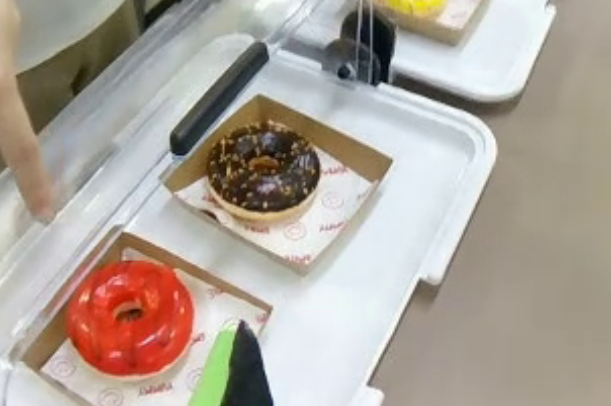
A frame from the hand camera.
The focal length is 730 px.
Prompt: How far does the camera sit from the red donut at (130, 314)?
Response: 46.9cm

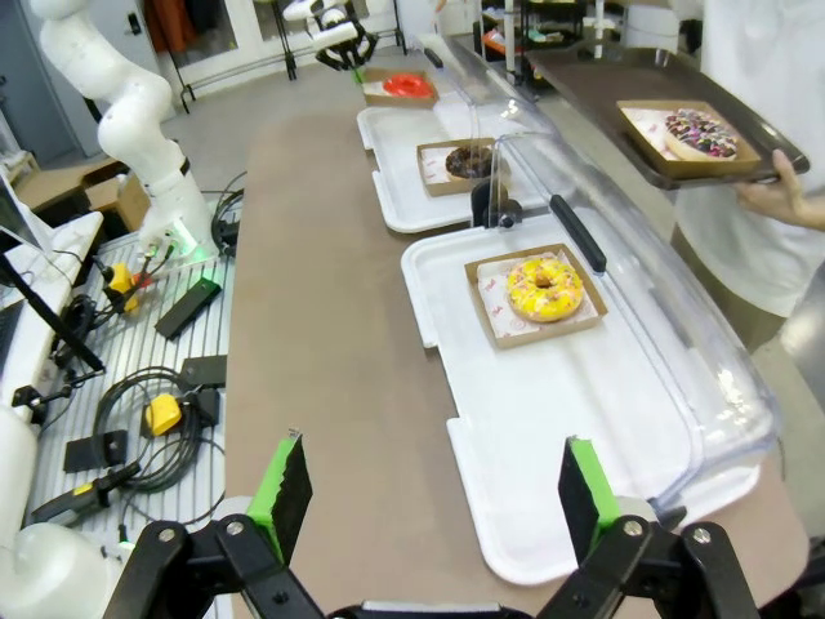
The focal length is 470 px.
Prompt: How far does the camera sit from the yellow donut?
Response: 55.1cm

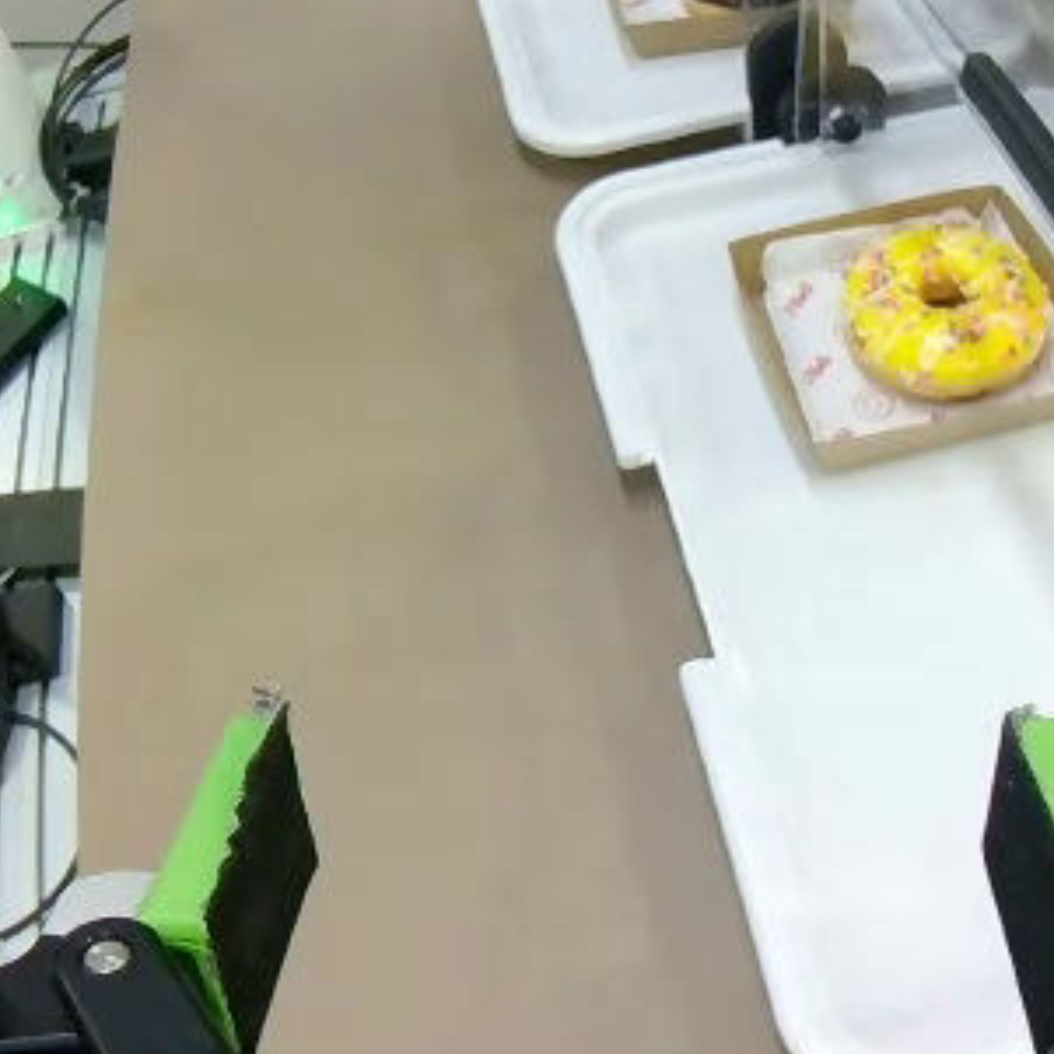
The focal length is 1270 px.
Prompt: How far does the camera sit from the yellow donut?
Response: 57.0cm

